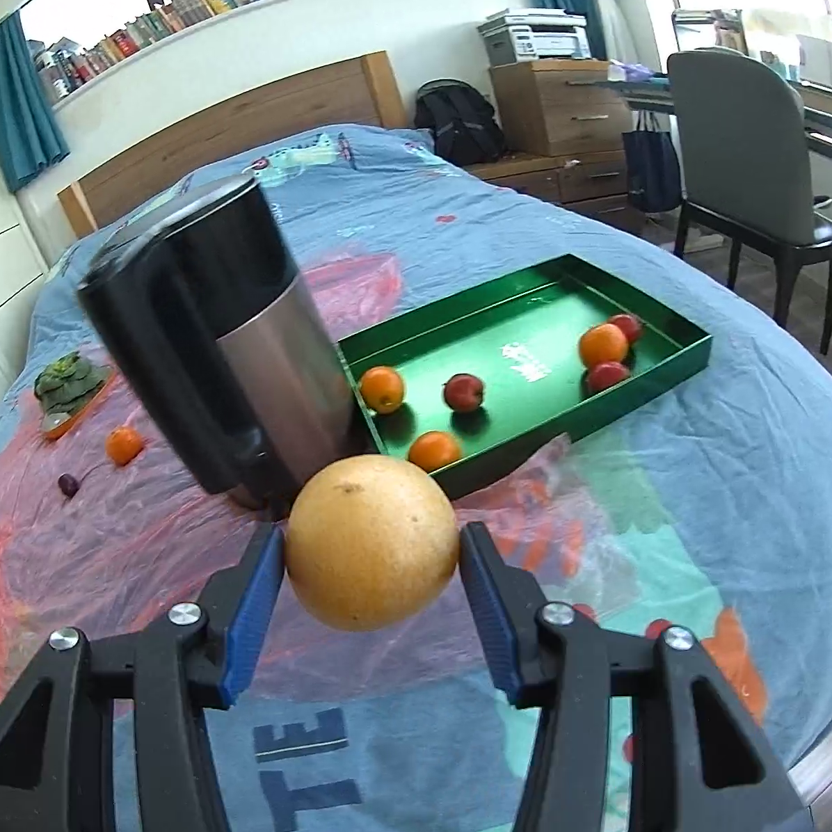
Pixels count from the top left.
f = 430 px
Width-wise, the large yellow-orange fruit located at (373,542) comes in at 0.048 metres.
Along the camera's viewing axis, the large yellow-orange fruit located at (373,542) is 0.103 metres out.
